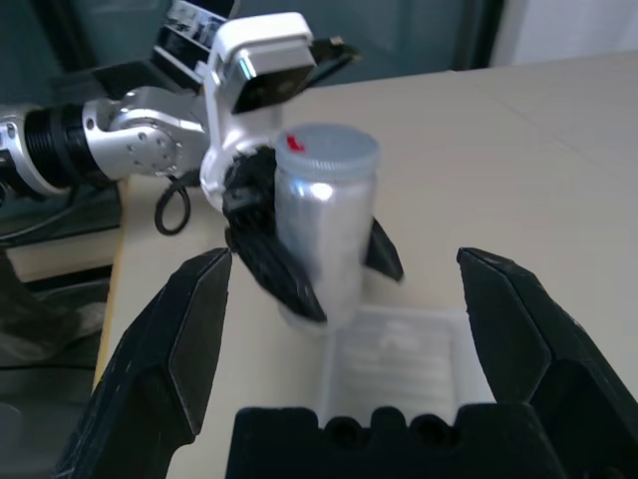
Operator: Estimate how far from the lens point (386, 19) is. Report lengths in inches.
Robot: I'd estimate 46.2 inches.
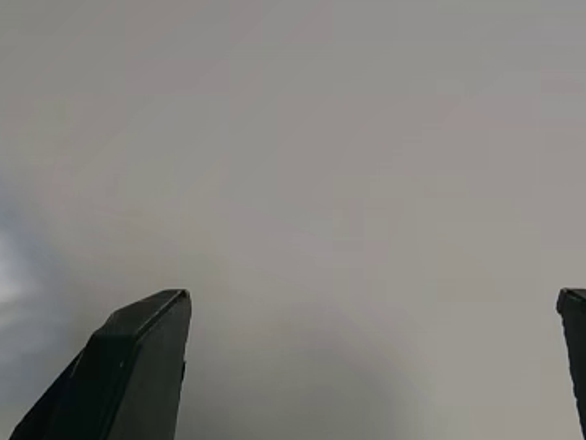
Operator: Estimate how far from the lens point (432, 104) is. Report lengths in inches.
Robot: I'd estimate 13.0 inches.
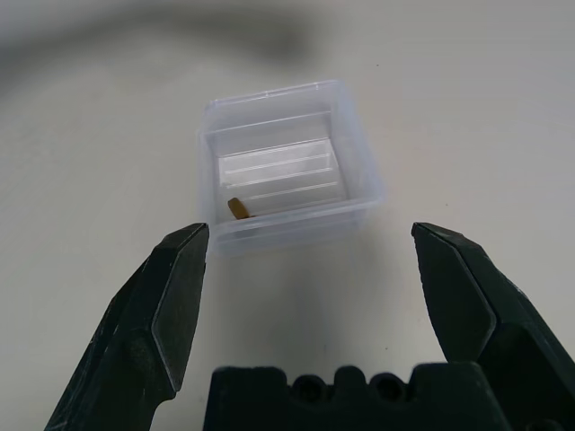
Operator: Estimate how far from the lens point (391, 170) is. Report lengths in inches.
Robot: I'd estimate 9.8 inches.
